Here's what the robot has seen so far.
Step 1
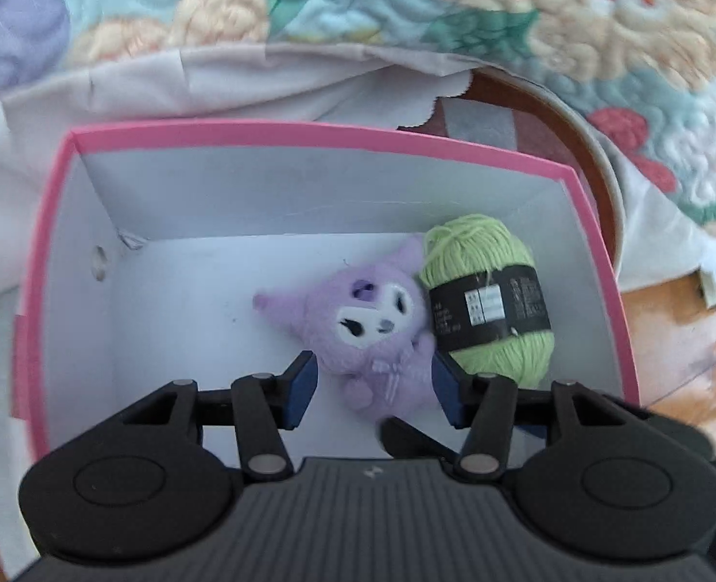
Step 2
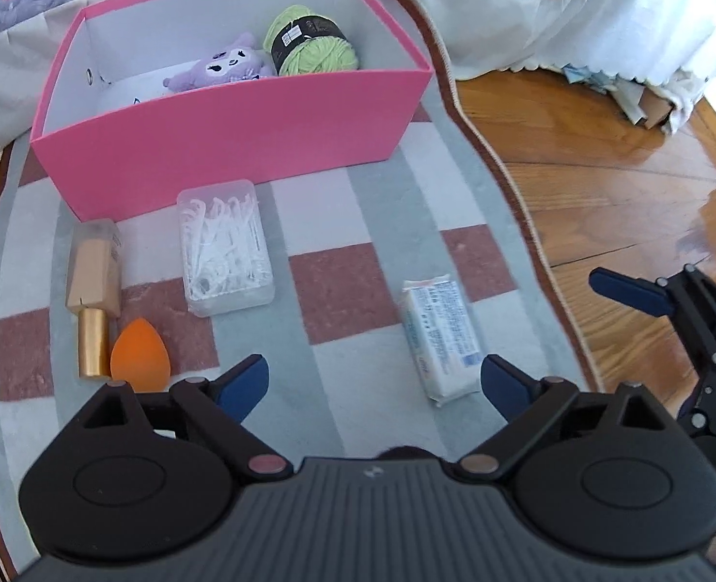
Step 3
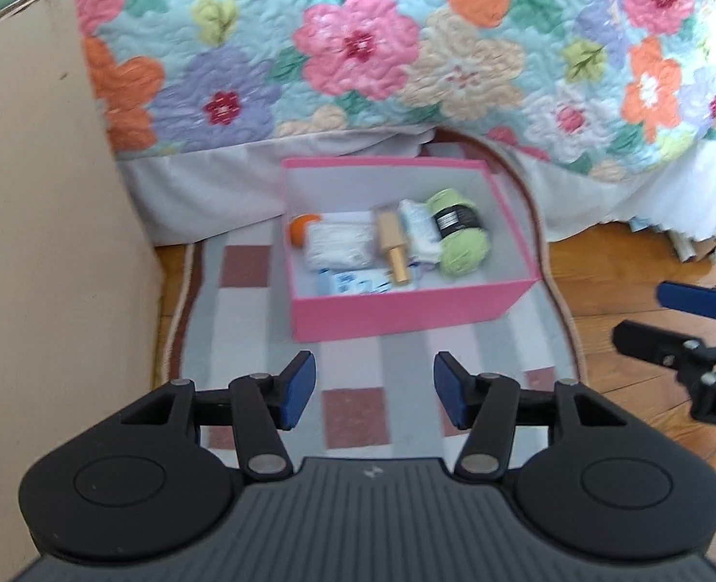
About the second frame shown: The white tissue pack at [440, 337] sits 24.3 cm from the camera.
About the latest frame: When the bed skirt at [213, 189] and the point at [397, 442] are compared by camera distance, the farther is the bed skirt at [213, 189].
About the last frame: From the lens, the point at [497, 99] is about 38.8 cm away.
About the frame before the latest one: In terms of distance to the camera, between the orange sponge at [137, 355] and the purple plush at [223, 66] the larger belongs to the purple plush.
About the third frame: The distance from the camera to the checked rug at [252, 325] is 42.9 cm.
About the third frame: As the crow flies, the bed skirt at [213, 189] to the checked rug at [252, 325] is 18.5 cm.
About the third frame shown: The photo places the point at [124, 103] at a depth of 28.5 cm.
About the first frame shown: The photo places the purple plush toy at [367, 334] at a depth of 19.6 cm.
